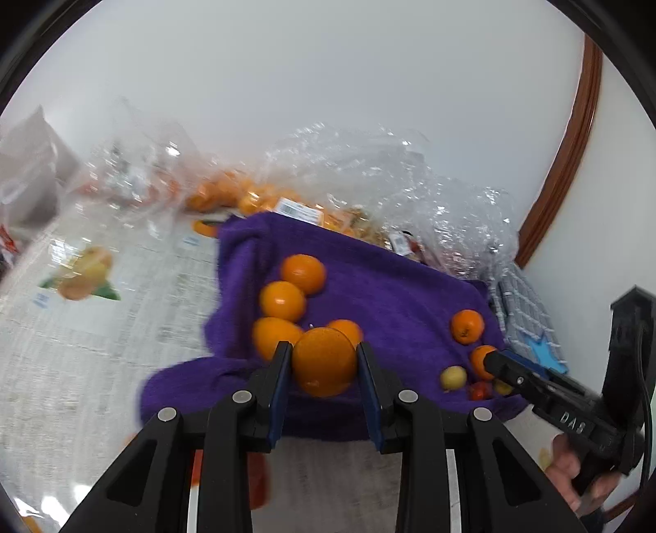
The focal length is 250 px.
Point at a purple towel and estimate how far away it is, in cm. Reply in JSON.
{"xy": [404, 304], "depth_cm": 29.1}
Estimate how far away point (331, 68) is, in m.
0.286
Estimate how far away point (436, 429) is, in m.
0.060
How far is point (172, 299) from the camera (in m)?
0.174
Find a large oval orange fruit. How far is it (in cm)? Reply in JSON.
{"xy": [324, 365], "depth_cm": 10.4}
